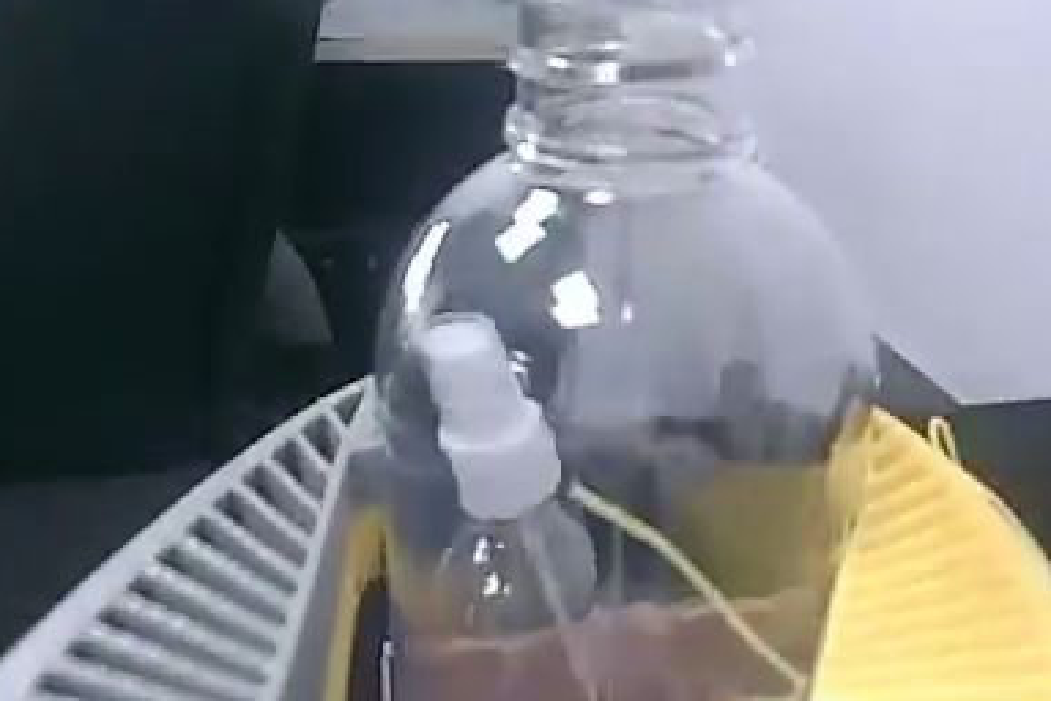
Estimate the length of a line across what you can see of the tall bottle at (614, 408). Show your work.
True span ~ 4.3 cm
Opposite edges: (381, 408), (866, 408)
Span in the image = 866 - 381 = 485 px
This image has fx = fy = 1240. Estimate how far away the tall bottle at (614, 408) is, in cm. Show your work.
Distance = focal length * true span / span in the image = 1240 * 4.3 / 485 = 11.0 cm
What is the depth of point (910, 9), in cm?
134.4
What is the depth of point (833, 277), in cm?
10.9
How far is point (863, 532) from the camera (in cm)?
10.7
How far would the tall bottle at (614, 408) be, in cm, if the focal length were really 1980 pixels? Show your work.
Distance = focal length * true span / span in the image = 1980 * 4.3 / 485 = 17.6 cm
